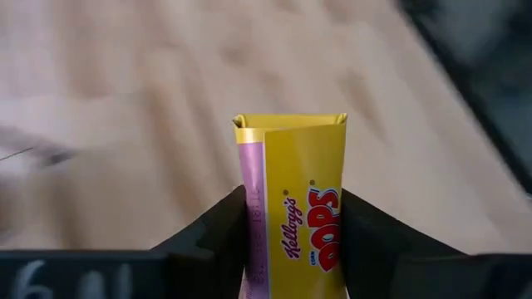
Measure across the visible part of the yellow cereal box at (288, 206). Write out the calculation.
Physical size: about 2.8 cm
Edge pixels: (248, 206), (340, 206)
Size in the image = 340 - 248 = 92 px
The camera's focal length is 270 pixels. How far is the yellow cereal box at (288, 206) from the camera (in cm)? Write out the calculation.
Distance = focal length * physical size / size in the image = 270 * 2.8 / 92 = 8.2 cm
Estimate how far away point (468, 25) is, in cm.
38.1
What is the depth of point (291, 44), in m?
0.385
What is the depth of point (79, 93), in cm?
38.0
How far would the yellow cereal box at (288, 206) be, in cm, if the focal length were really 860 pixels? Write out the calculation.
Distance = focal length * physical size / size in the image = 860 * 2.8 / 92 = 26.2 cm
